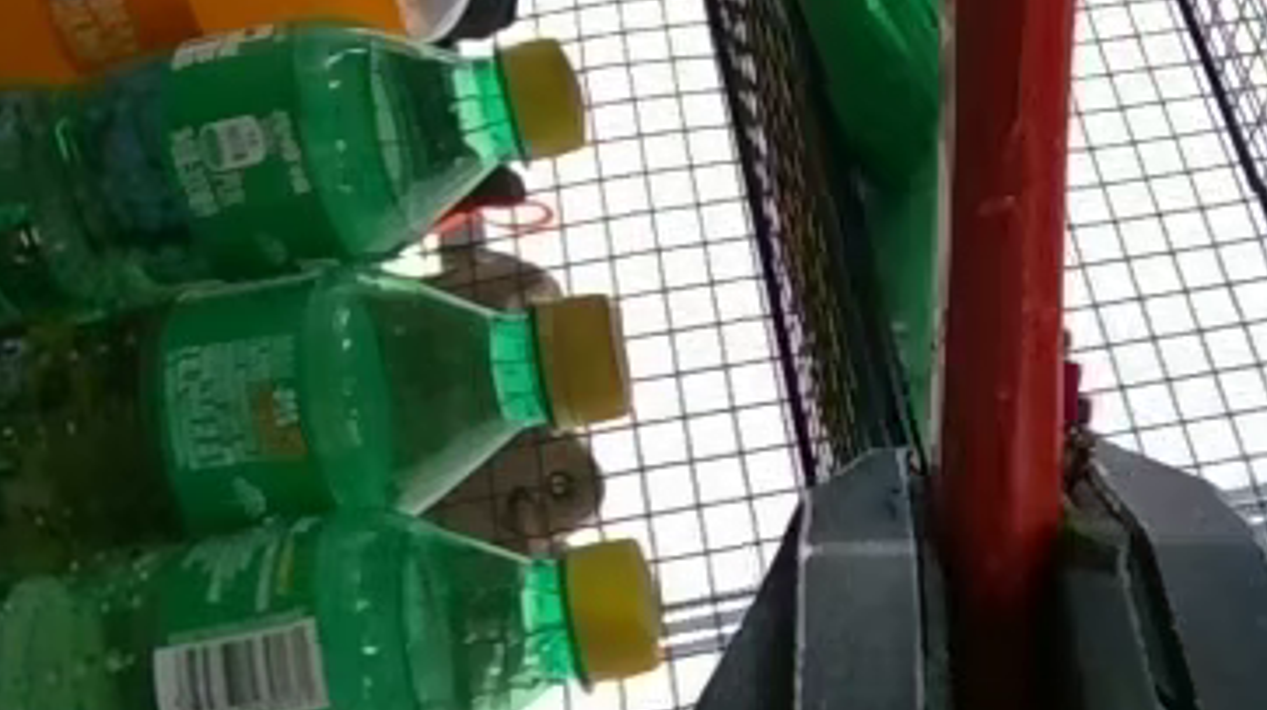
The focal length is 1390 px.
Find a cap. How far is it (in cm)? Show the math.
Position in the image: (610, 575)
Edge pixels: (602, 542), (624, 676)
Span in pixels = √((624 − 602)² + (676 − 542)²) = 136 px
Actual span ≈ 2.9 cm
Distance = focal length × actual span ÷ span in pixels = 1390 × 2.9 ÷ 136 = 29.6 cm
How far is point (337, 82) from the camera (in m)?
0.332
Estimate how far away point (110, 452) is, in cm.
30.3
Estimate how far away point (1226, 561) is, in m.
0.077
